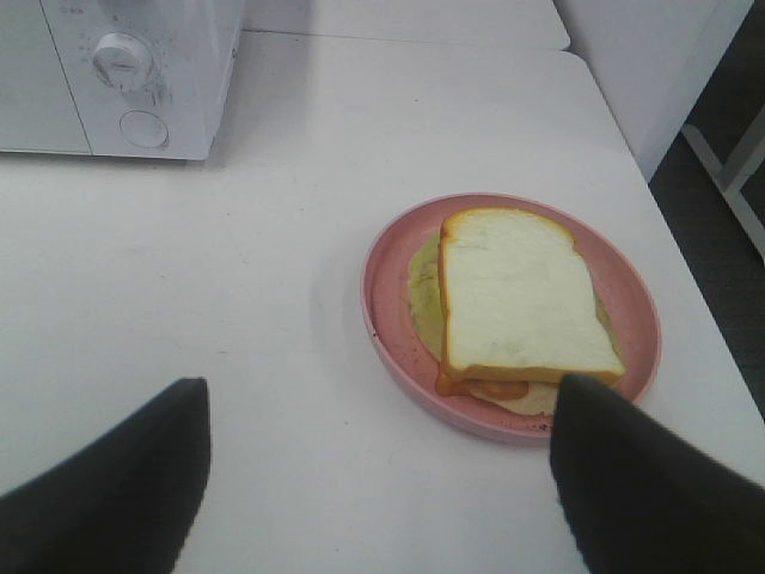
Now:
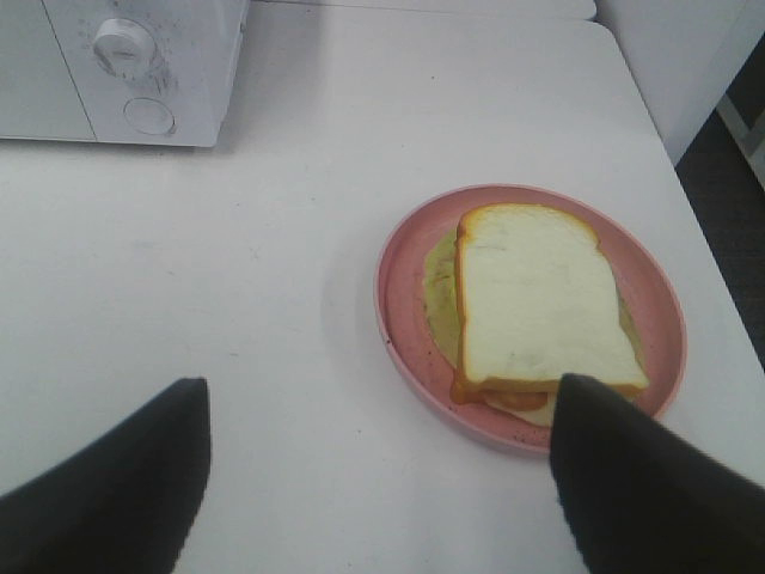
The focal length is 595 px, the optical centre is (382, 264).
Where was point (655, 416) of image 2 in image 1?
[634, 402]
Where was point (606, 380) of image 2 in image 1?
[586, 368]
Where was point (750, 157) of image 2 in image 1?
[724, 191]
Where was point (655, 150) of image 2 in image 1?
[627, 165]
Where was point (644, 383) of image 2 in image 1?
[621, 371]
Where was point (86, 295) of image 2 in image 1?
[79, 298]
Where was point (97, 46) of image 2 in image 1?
[96, 58]
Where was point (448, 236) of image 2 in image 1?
[432, 240]
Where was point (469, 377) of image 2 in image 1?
[452, 365]
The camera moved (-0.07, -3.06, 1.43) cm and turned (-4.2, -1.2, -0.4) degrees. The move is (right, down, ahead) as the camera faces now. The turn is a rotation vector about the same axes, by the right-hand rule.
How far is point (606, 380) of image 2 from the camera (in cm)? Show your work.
Match in image 1: (586, 368)
Lens distortion: small
Without the rotation = (586, 368) rotated by (4.2, 1.2, 0.4) degrees = (597, 326)
Shift in y = 326 - 380 = -54 px
Pixels from centre = 326 - 264 = 62 px
Depth = (focal length · move down - pixels from centre · move ahead) / shift = (595 · (-3.06) - 62 · 1.43) / (-54) = (-1820.7 - 88.66) / (-54) = -1909.36 / (-54) = 35.4 cm
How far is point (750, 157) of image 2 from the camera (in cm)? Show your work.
Match in image 1: (724, 191)
Lens distortion: small
Without the rotation = (724, 191) rotated by (4.2, 1.2, 0.4) degrees = (746, 148)
Shift in y = 148 - 157 = -9 px, too small to triangulate
Estimated depth ≈ 164.8 cm
